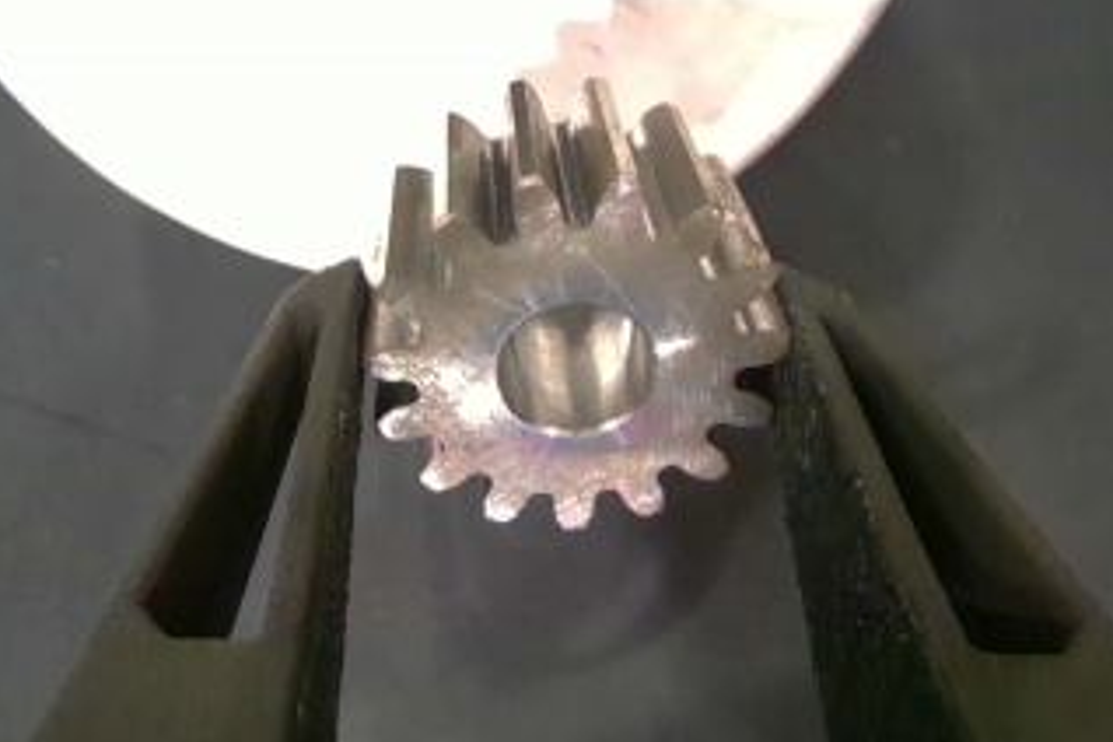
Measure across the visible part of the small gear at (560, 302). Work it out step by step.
Real size ≈ 3.9 cm
Endpoints: (382, 274), (787, 339)
Size in pixels = √((787 − 382)² + (339 − 274)²) = 410 px
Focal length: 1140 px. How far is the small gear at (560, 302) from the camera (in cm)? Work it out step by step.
Distance = focal length × real size / size in pixels = 1140 × 3.9 / 410 = 10.8 cm
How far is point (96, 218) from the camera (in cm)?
17.0
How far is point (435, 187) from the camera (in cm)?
11.5
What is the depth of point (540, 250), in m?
0.104
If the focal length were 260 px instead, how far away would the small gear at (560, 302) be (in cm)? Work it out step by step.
Distance = focal length × real size / size in pixels = 260 × 3.9 / 410 = 2.5 cm
